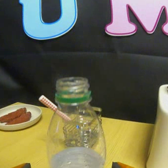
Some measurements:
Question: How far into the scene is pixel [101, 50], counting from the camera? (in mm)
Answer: 570 mm

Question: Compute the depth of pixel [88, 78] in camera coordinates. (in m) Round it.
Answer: 0.62 m

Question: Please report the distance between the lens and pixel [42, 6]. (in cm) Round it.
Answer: 63 cm

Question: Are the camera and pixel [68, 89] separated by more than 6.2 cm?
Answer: Yes

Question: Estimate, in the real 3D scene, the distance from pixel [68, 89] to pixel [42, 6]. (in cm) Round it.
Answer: 67 cm

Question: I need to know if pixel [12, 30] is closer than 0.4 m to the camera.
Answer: No

